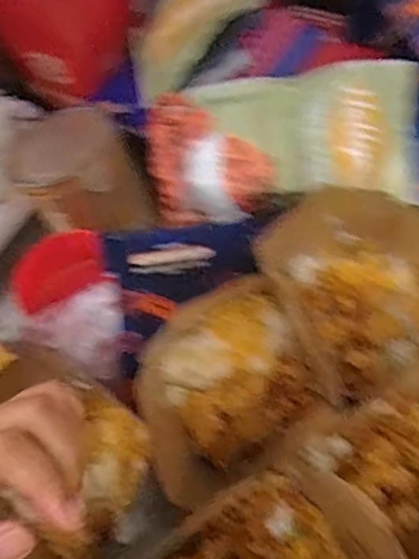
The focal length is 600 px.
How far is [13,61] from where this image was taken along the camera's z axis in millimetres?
548

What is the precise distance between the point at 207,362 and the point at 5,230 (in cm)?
22.9

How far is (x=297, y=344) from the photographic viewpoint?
17.18 inches

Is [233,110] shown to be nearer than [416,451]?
No

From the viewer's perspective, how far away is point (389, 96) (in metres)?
0.463

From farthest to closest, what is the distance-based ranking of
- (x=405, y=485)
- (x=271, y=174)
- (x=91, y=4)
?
1. (x=91, y=4)
2. (x=271, y=174)
3. (x=405, y=485)

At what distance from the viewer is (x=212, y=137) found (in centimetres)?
46.3

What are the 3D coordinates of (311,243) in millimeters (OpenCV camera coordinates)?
(71, -25, 415)

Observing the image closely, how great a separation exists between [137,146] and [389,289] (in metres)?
0.223

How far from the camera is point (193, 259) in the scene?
0.435 m

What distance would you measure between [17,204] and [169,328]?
0.660 ft

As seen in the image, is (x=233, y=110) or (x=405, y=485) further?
(x=233, y=110)

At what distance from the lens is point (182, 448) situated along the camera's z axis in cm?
42.8

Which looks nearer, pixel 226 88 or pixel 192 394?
pixel 192 394

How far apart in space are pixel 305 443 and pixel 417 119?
0.857 feet

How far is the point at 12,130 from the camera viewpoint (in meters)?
0.566

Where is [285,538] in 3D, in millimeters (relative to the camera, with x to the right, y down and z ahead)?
(50, 169, 404)

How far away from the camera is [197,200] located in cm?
47.3

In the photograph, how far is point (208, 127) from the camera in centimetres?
46.4

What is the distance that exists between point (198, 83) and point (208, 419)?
0.268 metres

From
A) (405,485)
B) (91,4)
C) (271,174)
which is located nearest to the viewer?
(405,485)

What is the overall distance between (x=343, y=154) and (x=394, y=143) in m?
0.042

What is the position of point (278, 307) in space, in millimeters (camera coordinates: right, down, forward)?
(50, 20, 433)
